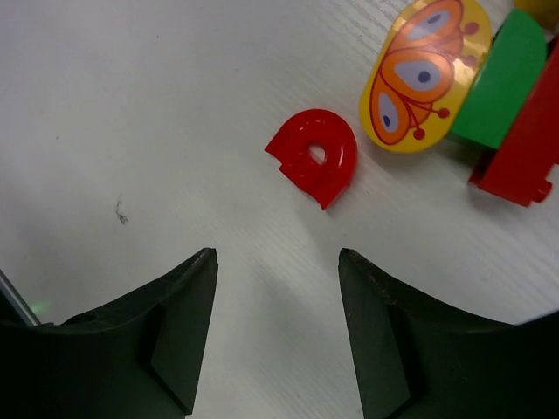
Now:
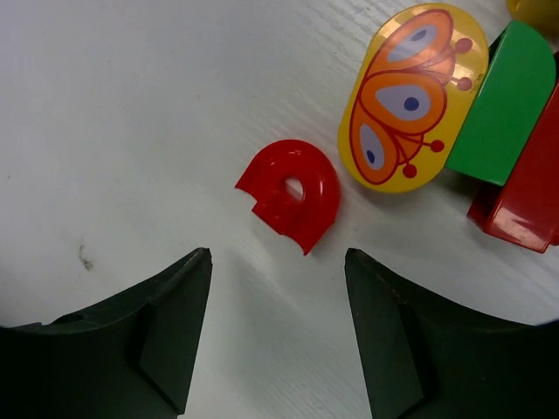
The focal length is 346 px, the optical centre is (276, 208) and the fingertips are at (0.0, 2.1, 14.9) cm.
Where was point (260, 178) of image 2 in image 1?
[287, 142]
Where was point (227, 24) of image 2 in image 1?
[267, 9]
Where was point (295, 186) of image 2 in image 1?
[316, 151]
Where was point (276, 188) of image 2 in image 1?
[302, 151]
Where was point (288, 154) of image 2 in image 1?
[314, 122]
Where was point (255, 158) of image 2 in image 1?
[284, 125]
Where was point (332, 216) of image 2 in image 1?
[348, 179]
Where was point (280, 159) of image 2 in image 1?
[306, 126]
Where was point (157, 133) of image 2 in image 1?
[197, 103]
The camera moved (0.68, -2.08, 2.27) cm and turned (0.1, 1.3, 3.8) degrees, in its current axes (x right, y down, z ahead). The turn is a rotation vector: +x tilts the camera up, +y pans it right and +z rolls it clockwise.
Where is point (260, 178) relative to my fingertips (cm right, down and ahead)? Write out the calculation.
Same point in image 1: (287, 142)
Lens distortion: small
Without the rotation = (287, 142) rotated by (-0.1, -1.3, -3.8) degrees = (275, 142)
Shift in y = 142 - 178 = -36 px
Pixels from centre = 142 - 208 = -66 px
Depth = (focal length * move down - pixels from centre * move ahead) / shift = (346 * (-2.08) - (-66) * 2.27) / (-36) = (-719.68 - (-149.82)) / (-36) = -569.86 / (-36) = 15.8 cm
Right of the camera = (x - centre x) * depth / focal length = (260 - 276) * 15.8 / 346 = -0.7 cm
Down from the camera = (y - centre y) * depth / focal length = (178 - 208) * 15.8 / 346 = -1.4 cm
Offset = (right, down, depth) - fingertips = (-0.7, -1.4, 15.8) - (0.0, 2.1, 14.9) = (-0.7, -3.5, 0.9) cm
Would the fingertips close on that exact spot? no
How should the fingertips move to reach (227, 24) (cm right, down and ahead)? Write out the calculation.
Same point in image 1: (267, 9)
Lens distortion: small
Without the rotation = (267, 9) rotated by (-0.1, -1.3, -3.8) degrees = (246, 11)
Shift in x = 246 - 227 = 19 px
Pixels from centre = 246 - 276 = -30 px
Depth = (focal length * move right - pixels from centre * move ahead) / shift = (346 * 0.68 - (-30) * 2.27) / 19 = (235.28 - (-68.1)) / 19 = 303.38 / 19 = 16.0 cm
Right of the camera = (x - centre x) * depth / focal length = (227 - 276) * 16.0 / 346 = -2.3 cm
Down from the camera = (y - centre y) * depth / focal length = (24 - 208) * 16.0 / 346 = -8.5 cm
Offset = (right, down, depth) - fingertips = (-2.3, -8.5, 16.0) - (0.0, 2.1, 14.9) = (-2.3, -10.6, 1.1) cm
Would the fingertips close on that exact spot? no
